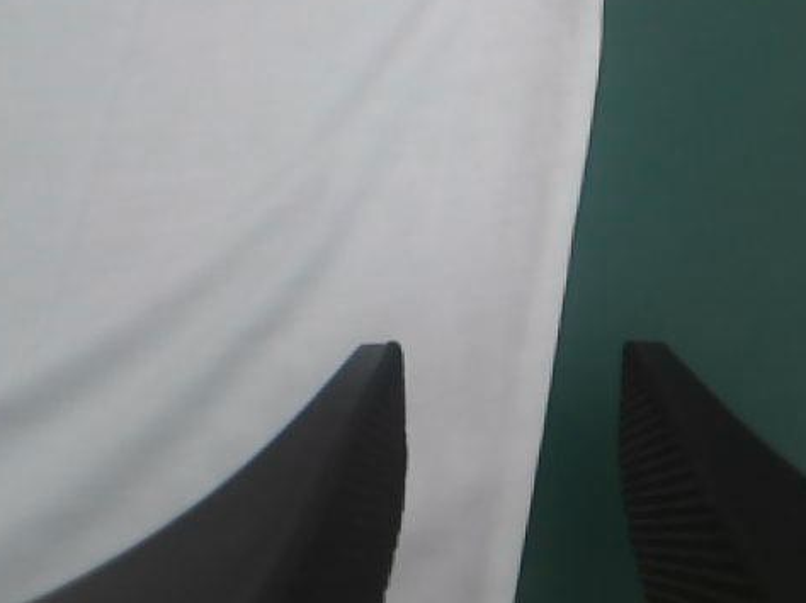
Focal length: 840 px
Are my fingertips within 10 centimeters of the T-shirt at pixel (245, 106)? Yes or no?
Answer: no
